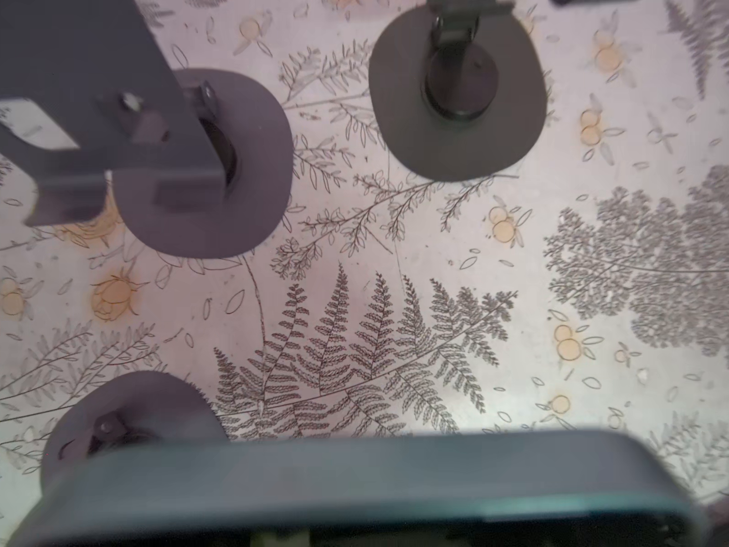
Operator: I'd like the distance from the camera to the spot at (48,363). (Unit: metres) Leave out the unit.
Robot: 0.139
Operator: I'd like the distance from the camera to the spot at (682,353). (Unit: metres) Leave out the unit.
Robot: 0.142
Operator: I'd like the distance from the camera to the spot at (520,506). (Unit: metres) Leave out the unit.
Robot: 0.072
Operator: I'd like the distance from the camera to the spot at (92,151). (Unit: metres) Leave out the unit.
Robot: 0.089
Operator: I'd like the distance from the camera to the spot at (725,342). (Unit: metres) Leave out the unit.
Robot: 0.142
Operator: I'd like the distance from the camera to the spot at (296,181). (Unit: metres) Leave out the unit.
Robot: 0.146
